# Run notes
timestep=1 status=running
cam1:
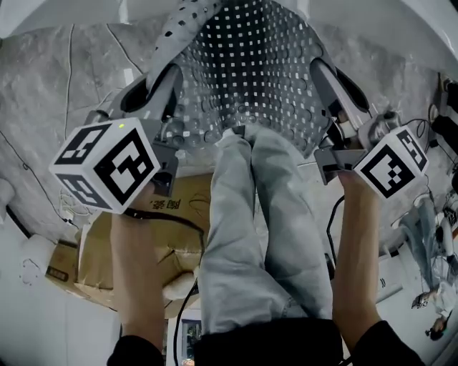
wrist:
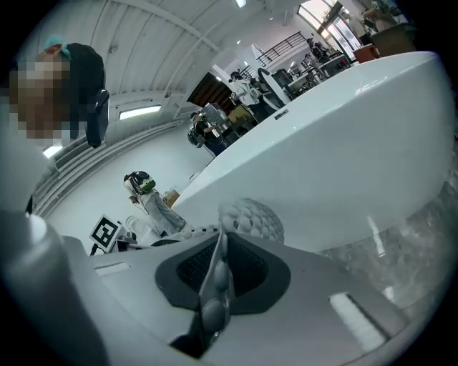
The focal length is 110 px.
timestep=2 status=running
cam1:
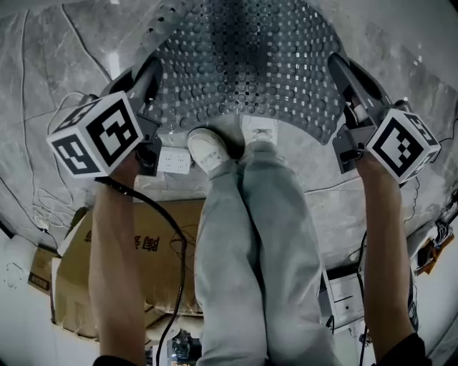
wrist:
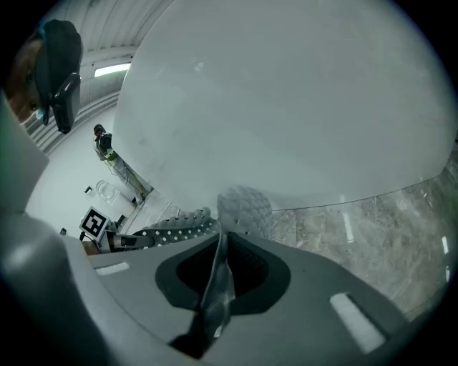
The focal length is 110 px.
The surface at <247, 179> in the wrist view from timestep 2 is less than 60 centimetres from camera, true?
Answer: Yep
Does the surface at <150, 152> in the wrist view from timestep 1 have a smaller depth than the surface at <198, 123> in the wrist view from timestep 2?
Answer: Nope
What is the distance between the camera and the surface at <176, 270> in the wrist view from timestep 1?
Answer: 4.9 centimetres
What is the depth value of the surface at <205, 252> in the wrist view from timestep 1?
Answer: 7.7 centimetres
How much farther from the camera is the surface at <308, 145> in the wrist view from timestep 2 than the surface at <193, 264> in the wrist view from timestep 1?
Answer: 10.8 centimetres
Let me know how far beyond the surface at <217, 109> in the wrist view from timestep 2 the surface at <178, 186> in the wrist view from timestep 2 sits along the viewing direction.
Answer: 25.9 centimetres
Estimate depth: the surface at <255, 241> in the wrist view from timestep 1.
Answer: 8.3 centimetres
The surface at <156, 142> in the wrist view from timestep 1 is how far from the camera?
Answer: 295.9 centimetres
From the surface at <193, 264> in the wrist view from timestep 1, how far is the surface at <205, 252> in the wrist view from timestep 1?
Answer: 1.4 centimetres
